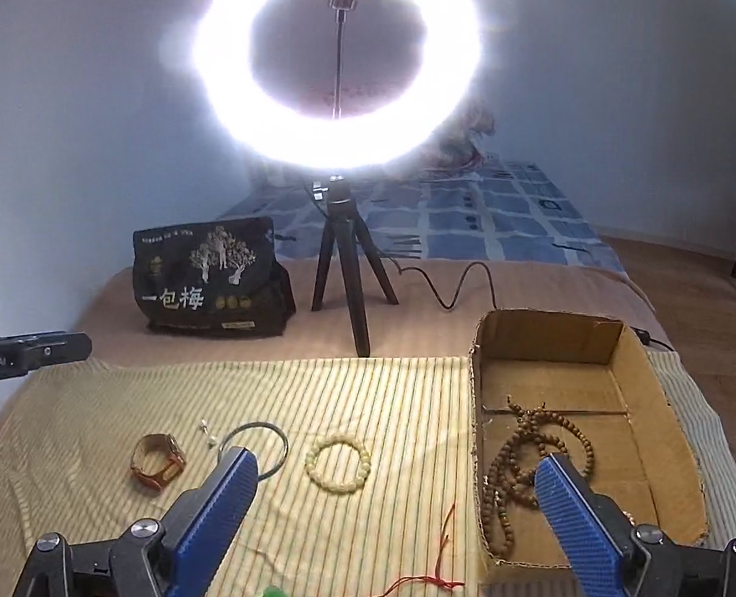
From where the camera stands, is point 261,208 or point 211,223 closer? point 211,223
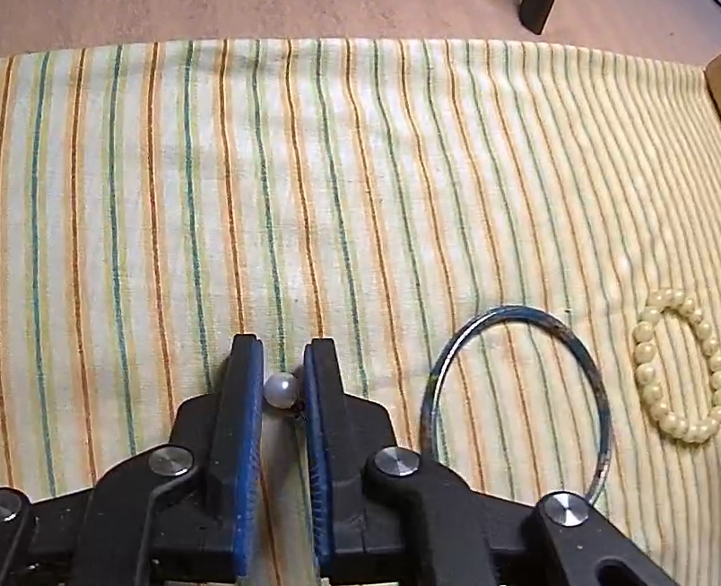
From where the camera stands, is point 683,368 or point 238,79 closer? point 238,79
